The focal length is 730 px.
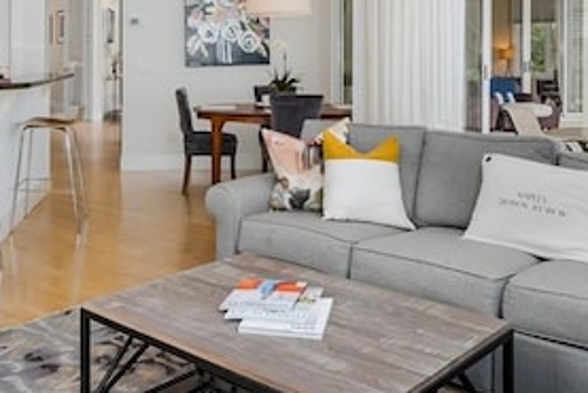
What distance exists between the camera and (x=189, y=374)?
110 inches

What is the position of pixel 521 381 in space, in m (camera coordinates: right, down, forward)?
(0.79, 0.63, 2.67)

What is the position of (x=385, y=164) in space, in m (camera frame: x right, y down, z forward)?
(0.44, -0.16, 3.58)

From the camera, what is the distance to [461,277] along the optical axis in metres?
2.77

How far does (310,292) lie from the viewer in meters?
2.50

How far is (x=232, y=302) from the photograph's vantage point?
240 cm

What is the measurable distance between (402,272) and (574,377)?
71 centimetres

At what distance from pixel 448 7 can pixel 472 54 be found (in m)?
0.42

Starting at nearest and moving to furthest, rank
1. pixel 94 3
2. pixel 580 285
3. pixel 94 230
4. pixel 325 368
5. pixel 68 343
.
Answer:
1. pixel 325 368
2. pixel 580 285
3. pixel 68 343
4. pixel 94 230
5. pixel 94 3

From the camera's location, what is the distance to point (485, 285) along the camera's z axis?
2.71m

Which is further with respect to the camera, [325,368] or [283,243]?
[283,243]

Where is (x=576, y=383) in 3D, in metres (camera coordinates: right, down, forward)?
(0.92, 0.60, 2.53)

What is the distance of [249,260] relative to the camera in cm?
298

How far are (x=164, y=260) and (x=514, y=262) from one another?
2.29 m

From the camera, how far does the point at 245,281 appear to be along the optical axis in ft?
8.61

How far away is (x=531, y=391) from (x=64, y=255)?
296cm

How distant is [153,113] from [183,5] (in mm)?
1192

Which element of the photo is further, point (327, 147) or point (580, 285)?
point (327, 147)

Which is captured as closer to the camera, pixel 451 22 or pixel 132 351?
pixel 132 351

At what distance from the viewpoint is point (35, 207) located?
589 cm

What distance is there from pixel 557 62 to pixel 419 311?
2.82 m

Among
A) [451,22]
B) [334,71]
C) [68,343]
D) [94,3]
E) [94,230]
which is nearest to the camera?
[68,343]

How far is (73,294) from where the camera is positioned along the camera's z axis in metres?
3.84
